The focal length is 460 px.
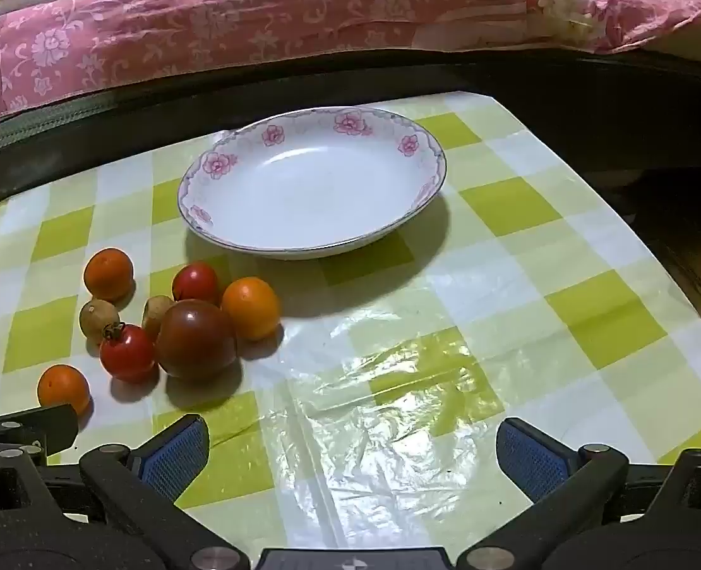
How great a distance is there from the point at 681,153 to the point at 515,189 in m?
0.449

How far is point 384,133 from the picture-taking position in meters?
0.354

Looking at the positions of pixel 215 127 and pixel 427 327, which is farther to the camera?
pixel 215 127

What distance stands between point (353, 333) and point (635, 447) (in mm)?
156

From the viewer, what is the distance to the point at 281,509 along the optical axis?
182 mm

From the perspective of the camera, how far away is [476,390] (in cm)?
21.6

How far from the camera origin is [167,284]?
0.288 m

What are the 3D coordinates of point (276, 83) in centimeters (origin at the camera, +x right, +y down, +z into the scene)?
(-6.8, -18.6, 40.1)

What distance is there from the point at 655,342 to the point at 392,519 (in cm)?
17.1

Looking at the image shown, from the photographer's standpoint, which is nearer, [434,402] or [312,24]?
[434,402]

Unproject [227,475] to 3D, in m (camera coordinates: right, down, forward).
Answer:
(-0.056, 0.086, 0.194)

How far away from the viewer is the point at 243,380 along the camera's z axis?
232 millimetres

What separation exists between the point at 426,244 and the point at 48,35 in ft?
1.316

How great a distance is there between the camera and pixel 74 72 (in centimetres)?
35.1

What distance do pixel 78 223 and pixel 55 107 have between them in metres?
0.145

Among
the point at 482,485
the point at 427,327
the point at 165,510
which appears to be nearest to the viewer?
the point at 165,510

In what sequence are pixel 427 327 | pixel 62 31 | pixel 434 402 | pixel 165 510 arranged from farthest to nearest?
pixel 62 31 → pixel 427 327 → pixel 434 402 → pixel 165 510

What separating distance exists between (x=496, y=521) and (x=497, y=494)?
1.2 centimetres

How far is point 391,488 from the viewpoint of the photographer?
0.186m

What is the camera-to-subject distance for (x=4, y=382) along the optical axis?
0.232 m

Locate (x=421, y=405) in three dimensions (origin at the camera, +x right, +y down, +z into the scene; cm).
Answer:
(3.3, 5.6, 21.4)

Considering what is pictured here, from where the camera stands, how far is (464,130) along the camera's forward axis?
1.275 feet
